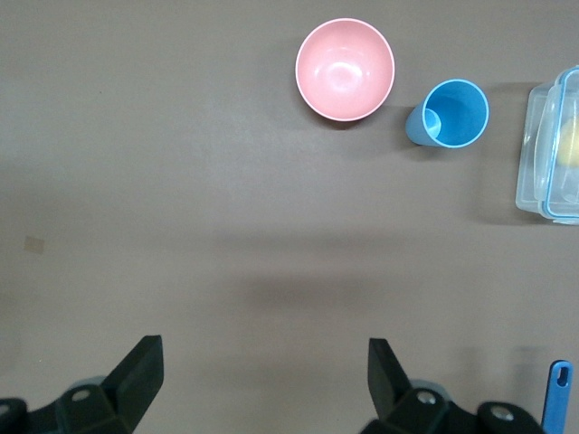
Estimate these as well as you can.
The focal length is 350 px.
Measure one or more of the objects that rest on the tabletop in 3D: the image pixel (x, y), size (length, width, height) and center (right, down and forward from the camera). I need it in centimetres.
- blue cup: [454, 114], [8.5, 8.1, 10.2], [20.6, -13.5, 48.2] cm
- pink bowl: [345, 70], [13.4, 12.8, 4.7], [7.7, -20.6, 50.2] cm

